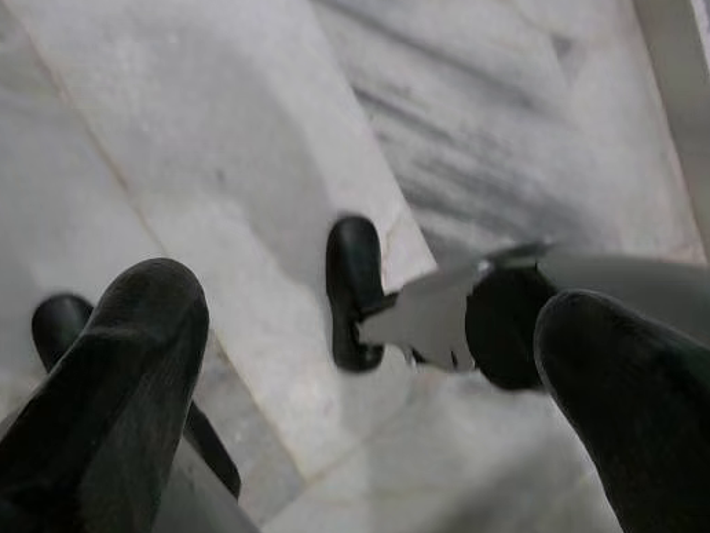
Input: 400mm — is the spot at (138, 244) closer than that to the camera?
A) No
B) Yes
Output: A
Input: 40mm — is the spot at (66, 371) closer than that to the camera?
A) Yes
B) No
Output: B
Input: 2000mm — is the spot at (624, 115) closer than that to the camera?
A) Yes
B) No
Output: A
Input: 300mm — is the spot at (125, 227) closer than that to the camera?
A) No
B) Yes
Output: A
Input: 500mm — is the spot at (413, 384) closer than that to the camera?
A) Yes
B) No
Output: B
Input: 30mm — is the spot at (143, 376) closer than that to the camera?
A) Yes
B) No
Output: B
